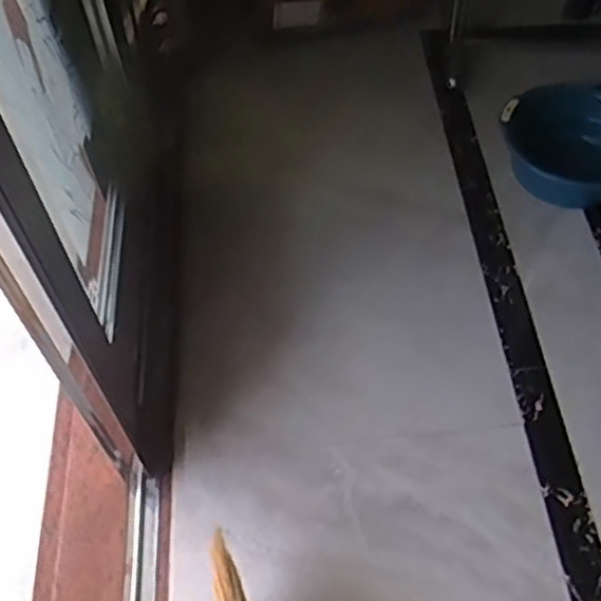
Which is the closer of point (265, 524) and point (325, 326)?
point (265, 524)

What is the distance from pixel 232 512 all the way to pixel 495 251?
0.770m

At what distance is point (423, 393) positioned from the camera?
1.382m

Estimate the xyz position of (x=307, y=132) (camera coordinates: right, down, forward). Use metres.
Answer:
(0.017, -0.379, 1.634)

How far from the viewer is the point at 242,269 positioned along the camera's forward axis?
1551 mm

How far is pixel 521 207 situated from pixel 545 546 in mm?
747

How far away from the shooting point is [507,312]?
4.812 ft

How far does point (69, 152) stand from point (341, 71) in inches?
35.88

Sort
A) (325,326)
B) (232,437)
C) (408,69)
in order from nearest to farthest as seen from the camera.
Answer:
(232,437)
(325,326)
(408,69)

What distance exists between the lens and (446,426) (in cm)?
135.4

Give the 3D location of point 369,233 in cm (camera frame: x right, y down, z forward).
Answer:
(15.0, -14.5, 157.2)

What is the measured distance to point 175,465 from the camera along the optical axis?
1347mm

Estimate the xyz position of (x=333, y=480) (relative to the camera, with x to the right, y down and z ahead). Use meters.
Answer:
(0.057, 0.311, 1.255)

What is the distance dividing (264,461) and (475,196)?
771 mm

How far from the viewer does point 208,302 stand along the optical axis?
152.1 cm

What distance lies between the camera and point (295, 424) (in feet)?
4.435

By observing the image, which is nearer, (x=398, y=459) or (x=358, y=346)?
(x=398, y=459)

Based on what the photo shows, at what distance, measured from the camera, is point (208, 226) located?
155.8cm

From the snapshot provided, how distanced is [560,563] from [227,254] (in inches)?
34.61

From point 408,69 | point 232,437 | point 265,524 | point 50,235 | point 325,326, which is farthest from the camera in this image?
point 408,69

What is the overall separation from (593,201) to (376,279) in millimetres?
516

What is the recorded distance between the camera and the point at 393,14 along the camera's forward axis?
1.935 m

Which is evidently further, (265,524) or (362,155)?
(362,155)
